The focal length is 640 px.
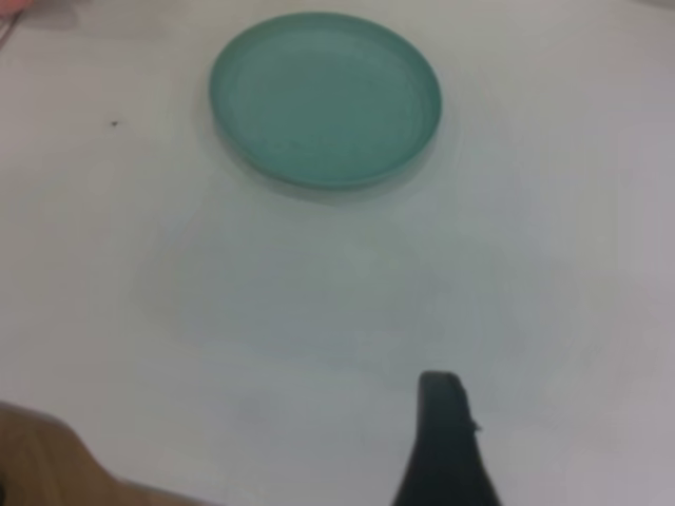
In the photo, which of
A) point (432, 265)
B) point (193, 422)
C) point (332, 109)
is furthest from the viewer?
point (332, 109)

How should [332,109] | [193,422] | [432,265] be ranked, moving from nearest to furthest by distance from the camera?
[193,422]
[432,265]
[332,109]

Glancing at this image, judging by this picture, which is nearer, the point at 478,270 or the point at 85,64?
the point at 478,270

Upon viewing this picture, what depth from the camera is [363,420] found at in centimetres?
43.3

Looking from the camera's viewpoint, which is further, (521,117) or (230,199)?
(521,117)

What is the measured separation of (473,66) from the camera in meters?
0.618

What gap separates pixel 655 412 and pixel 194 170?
1.287 ft

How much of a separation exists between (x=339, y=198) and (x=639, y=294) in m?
0.246

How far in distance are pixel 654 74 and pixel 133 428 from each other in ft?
1.867

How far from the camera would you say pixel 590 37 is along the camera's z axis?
65.2 cm

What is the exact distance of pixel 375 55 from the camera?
60.9 centimetres

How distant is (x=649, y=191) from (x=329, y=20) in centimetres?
32.9

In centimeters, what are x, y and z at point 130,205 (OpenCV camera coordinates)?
(-15.9, -4.2, 50.9)

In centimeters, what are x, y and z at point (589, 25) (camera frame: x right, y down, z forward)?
(26.2, -23.8, 66.1)

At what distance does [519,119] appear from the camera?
0.587 metres

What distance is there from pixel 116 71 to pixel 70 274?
21.0 centimetres

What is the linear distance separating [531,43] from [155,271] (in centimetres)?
42.8

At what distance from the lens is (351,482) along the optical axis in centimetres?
41.2

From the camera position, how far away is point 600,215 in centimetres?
53.7

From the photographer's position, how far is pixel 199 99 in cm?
57.2

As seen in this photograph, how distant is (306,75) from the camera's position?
590 mm

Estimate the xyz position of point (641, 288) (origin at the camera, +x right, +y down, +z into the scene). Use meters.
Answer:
(0.241, 0.023, 0.503)

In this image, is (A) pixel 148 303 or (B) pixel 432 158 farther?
(B) pixel 432 158
